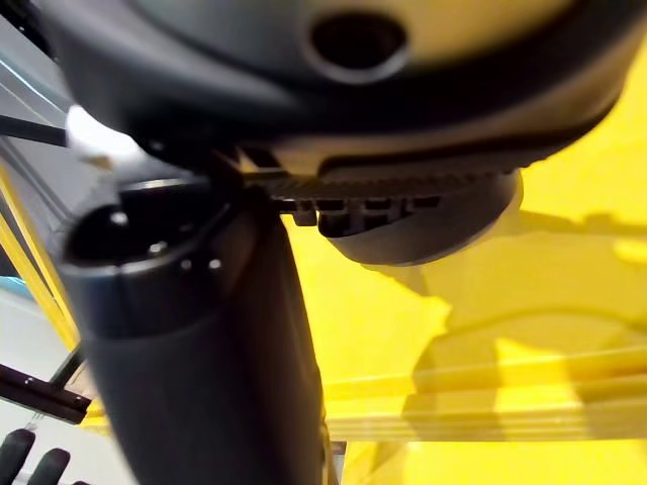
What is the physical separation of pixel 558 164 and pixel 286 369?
0.196 metres

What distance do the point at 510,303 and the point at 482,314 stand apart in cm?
3.5

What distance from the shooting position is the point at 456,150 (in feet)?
0.190

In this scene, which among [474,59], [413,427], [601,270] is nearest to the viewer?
[474,59]

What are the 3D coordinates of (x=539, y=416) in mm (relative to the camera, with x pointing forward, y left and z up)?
(131, -91, -73)

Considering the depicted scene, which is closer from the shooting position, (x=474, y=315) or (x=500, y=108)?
(x=500, y=108)

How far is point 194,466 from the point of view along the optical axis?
0.057 m

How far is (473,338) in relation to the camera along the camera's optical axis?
15.5 cm

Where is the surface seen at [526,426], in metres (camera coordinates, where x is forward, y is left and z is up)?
(0.134, -0.086, -0.079)

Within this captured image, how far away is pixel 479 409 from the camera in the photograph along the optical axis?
0.138 meters

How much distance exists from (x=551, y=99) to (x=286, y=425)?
80 mm

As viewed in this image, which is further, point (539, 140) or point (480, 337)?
point (480, 337)

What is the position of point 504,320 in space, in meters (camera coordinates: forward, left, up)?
(0.124, -0.071, -0.030)

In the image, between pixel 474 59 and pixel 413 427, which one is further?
pixel 413 427

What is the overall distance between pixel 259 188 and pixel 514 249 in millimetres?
118

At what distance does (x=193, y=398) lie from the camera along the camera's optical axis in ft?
0.173

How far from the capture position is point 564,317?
10.9 cm

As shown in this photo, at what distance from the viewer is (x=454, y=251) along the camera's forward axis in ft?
0.564

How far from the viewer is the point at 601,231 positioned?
116 millimetres

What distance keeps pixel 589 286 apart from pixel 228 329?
12.5cm

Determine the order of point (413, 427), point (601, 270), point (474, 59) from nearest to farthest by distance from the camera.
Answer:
point (474, 59), point (601, 270), point (413, 427)

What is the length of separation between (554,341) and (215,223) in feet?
0.393

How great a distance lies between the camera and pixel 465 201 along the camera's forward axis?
0.161 metres
